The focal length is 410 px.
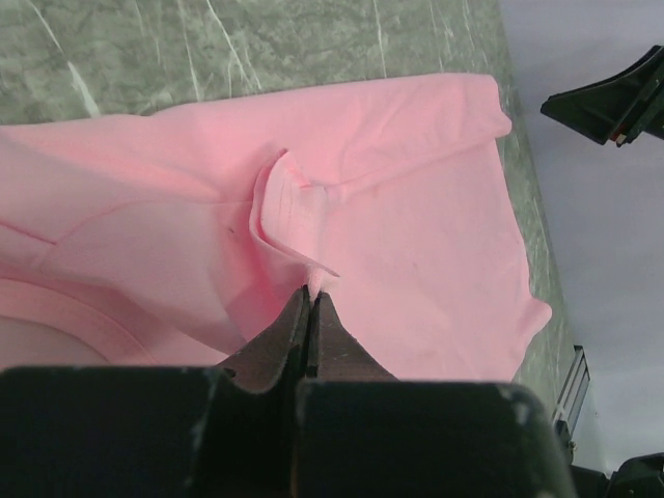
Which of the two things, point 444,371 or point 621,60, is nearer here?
point 444,371

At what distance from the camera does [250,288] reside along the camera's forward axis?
0.736 ft

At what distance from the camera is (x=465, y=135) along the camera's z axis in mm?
469

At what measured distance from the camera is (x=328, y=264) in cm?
29.4

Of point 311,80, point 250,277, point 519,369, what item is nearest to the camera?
point 250,277

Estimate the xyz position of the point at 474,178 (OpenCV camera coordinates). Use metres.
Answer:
(0.173, -0.087, 0.487)

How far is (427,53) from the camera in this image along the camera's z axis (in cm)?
43.7

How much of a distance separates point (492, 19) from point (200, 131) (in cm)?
55.3

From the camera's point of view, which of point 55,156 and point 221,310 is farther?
point 221,310

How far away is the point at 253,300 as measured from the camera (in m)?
0.22

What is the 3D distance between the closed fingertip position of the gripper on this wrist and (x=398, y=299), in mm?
215

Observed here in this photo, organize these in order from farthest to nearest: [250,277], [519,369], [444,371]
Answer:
[519,369], [444,371], [250,277]

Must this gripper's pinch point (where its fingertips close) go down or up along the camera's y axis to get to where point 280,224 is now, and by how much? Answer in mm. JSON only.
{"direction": "up", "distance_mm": 34}

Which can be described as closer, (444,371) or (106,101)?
(106,101)

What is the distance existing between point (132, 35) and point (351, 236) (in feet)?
0.62

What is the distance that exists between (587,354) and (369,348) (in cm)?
64.3

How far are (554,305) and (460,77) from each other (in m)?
0.42

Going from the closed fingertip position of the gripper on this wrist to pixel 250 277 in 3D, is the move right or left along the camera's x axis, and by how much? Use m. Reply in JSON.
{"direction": "left", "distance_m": 0.039}

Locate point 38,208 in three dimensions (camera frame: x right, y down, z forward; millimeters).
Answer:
(-119, -18, 164)

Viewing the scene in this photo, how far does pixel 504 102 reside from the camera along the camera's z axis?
1.942 ft

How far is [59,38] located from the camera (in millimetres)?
185

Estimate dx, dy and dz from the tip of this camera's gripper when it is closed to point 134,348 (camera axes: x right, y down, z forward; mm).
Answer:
(-87, 28, 42)

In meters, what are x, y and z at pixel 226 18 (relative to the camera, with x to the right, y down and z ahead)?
(-0.065, -0.146, 0.252)

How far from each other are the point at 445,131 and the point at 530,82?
32.1 centimetres

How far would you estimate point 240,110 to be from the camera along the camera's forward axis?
0.811 ft

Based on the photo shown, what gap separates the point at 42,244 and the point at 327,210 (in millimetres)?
175

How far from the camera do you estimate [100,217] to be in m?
0.18
